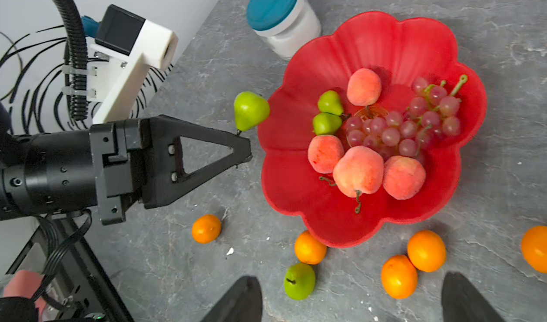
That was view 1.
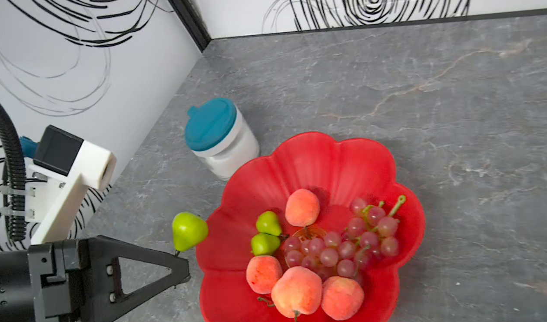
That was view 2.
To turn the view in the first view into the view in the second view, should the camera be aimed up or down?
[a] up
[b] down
a
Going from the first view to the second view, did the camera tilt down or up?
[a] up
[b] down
a
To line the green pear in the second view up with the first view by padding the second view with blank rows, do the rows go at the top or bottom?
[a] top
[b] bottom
b
